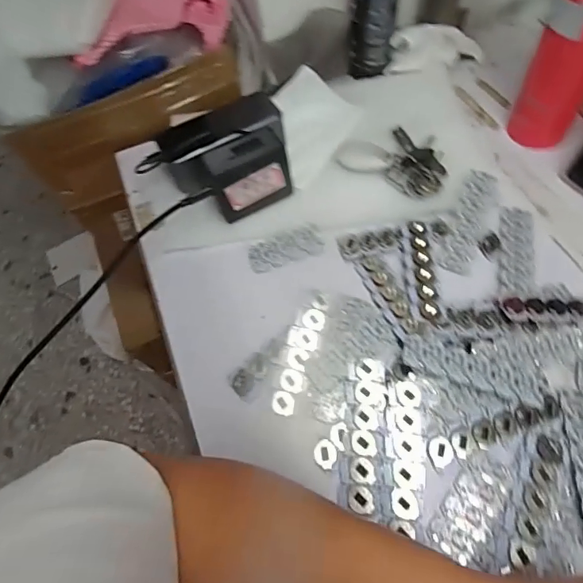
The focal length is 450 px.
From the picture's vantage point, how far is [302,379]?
0.378 m

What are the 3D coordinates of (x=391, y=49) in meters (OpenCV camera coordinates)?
(0.124, -0.300, 0.513)

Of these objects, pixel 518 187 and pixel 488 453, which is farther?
pixel 518 187

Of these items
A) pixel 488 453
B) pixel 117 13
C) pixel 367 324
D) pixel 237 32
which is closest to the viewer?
pixel 488 453

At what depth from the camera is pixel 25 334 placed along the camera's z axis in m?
1.335

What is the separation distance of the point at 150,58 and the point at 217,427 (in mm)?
419

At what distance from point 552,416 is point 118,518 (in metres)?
0.304

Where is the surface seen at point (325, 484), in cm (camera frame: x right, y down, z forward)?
(2.6, 13.9, 34.5)

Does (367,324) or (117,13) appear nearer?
(367,324)

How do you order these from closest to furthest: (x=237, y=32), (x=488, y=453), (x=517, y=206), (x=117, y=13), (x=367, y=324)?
(x=488, y=453), (x=367, y=324), (x=517, y=206), (x=117, y=13), (x=237, y=32)

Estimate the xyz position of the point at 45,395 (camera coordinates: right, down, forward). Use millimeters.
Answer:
(-644, 264, 1257)

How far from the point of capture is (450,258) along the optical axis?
41.6cm

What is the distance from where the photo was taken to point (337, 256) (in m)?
0.428

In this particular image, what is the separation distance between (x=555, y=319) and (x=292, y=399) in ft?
0.750

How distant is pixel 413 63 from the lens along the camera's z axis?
52.0 cm

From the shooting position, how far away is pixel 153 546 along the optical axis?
0.834 feet

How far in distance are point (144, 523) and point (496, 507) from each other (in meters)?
0.233

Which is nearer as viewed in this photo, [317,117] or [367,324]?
[367,324]

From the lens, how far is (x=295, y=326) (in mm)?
401

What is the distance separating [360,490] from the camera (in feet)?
1.110

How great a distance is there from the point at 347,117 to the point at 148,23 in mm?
261

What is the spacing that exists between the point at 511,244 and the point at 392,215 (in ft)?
0.379

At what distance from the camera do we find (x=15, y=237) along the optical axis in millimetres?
1503
